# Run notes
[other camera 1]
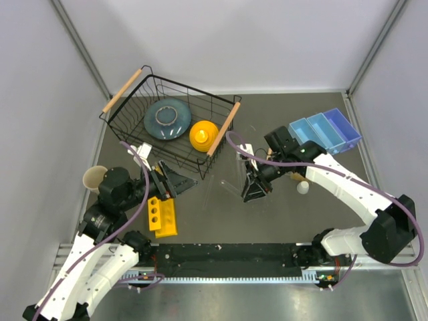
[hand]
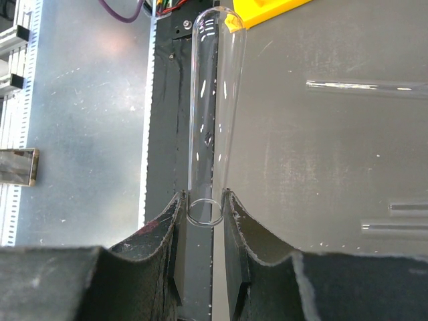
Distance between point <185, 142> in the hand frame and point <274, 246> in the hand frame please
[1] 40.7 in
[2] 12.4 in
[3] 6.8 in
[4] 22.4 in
[2] 12.4 in
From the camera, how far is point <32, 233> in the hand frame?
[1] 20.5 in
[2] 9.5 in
[1] 20.5 in
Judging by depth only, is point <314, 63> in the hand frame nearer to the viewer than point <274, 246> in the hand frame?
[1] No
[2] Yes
[1] No
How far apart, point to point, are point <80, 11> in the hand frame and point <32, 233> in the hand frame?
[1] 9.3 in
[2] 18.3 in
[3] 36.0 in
[2] 18.3 in
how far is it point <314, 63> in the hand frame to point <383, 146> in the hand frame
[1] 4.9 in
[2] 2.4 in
[1] 4.9 in
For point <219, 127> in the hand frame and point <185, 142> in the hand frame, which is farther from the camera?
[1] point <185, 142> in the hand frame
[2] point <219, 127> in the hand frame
[1] point <185, 142> in the hand frame
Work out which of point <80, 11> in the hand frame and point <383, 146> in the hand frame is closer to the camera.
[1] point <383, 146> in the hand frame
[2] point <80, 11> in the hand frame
[1] point <383, 146> in the hand frame
